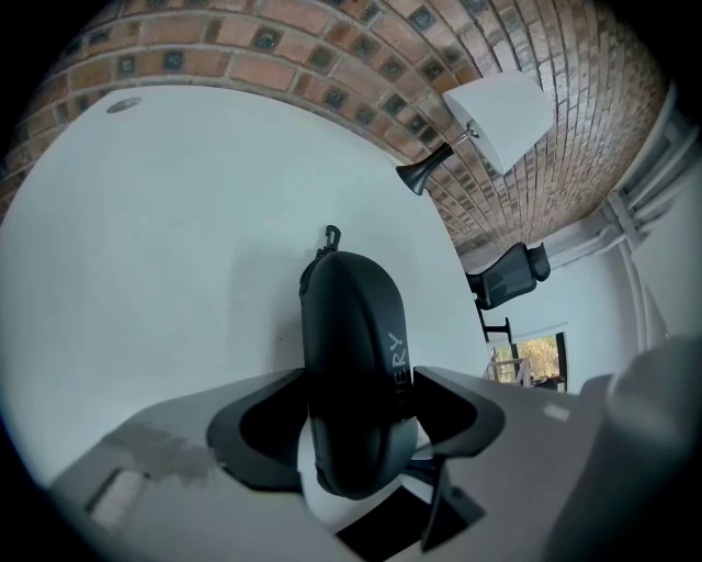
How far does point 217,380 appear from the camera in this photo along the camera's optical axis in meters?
0.073

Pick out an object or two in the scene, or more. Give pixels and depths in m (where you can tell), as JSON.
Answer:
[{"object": "white lamp", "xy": [493, 110]}, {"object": "case", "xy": [357, 351], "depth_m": 0.090}]

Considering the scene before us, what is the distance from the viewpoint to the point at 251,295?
10.2 cm

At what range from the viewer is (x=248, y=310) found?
0.098m

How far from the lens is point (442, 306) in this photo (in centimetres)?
25.2

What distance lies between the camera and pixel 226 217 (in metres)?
0.105

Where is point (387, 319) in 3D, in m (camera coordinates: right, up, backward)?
(0.020, -0.021, -0.098)

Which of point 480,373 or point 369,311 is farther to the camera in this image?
point 480,373

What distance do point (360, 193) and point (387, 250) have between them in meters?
0.093

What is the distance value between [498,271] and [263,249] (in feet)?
4.428

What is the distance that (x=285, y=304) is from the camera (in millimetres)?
114

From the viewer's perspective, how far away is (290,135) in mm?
179

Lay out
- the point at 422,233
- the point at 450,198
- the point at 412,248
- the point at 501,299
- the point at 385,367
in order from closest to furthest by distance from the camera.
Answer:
the point at 385,367
the point at 412,248
the point at 422,233
the point at 450,198
the point at 501,299

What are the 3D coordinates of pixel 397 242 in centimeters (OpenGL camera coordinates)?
(6.2, 6.2, -23.2)

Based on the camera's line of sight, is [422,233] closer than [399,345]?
No

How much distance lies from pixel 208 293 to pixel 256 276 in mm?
34

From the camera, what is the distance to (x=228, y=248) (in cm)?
10.1

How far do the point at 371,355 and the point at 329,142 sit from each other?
1.042 ft
